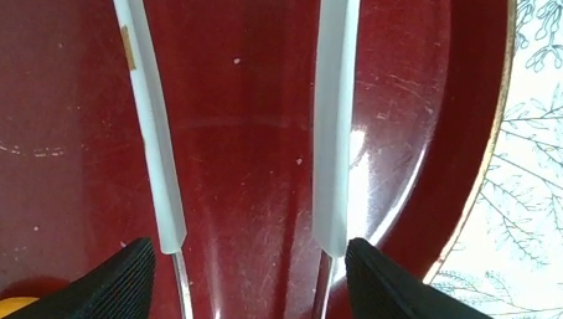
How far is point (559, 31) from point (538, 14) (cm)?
1 cm.
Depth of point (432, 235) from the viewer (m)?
0.18 m.
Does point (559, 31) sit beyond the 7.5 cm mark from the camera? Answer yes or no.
Yes.
